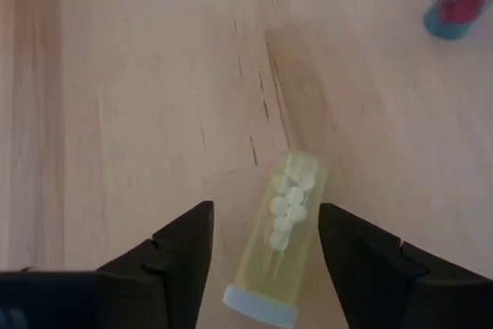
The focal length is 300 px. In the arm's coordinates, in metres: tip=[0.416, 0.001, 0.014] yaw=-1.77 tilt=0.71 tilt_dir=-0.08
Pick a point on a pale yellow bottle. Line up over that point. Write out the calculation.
Pale yellow bottle: at (286, 234)
Going straight down, the gripper lands at: (273, 227)
Error right in the picture ≈ 0.006 m
Error up in the picture ≈ -0.003 m
Picture right, in the arm's axes = (cos(yaw), sin(yaw)) = (cos(-1.77), sin(-1.77)) = (-0.198, -0.980)
Picture up, in the arm's axes = (-sin(yaw), cos(yaw)) = (0.980, -0.198)
Move = error right × picture right + error up × picture up = 0.006 × (-0.198, -0.980) + (-0.003) × (0.980, -0.198) = (-0.004, -0.005) m
New position = tip + move = (0.416, 0.001) + (-0.004, -0.005) = (0.412, -0.004) m
Length of the move = √((-0.004)² + (-0.005)²) = 0.006 m
Lined up before the move (within 0.02 m)? 0.006 < 0.02, so yes
